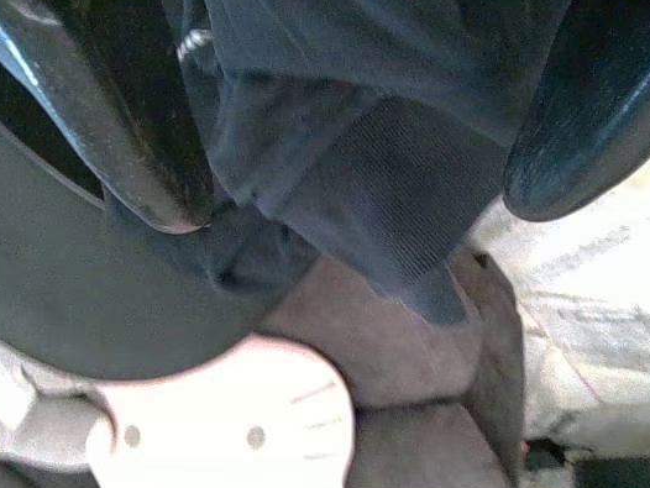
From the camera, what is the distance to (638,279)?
891 millimetres

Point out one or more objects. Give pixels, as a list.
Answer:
- small bright metal glint (194, 38)

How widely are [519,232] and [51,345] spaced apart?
2.652ft

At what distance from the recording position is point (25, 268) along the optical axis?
32.7 centimetres

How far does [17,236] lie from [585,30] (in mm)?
348

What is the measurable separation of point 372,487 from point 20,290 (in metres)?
0.567

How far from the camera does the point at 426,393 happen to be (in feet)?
2.278

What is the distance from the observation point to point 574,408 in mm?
1178

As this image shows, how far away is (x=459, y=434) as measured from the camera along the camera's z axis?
2.174 feet

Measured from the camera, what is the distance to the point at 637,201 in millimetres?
797

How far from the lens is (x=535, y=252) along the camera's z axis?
929 millimetres

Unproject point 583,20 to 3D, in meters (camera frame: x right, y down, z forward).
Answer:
(0.041, -0.035, 0.073)

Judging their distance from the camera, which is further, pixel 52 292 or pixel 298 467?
pixel 298 467

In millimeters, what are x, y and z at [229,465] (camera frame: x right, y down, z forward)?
(-125, 289, 641)

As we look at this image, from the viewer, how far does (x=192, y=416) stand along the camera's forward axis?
643mm

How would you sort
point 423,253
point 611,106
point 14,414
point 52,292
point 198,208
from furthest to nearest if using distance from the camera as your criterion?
point 14,414 > point 52,292 > point 423,253 > point 198,208 > point 611,106

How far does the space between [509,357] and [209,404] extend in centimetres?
52.5

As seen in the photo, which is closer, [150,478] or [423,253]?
[423,253]
